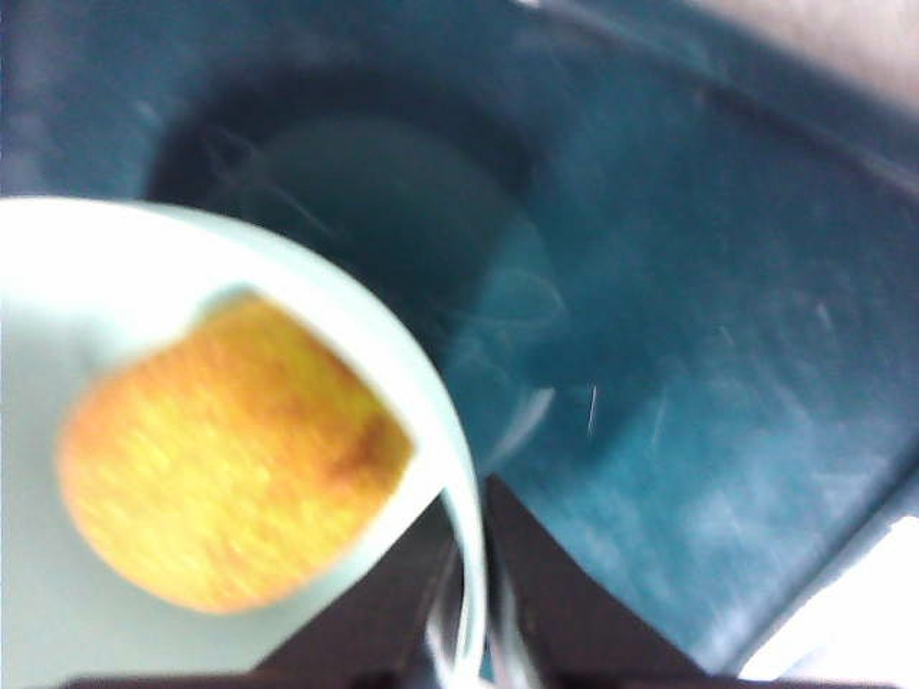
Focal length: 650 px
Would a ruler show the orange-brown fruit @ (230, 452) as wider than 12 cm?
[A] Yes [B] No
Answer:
B
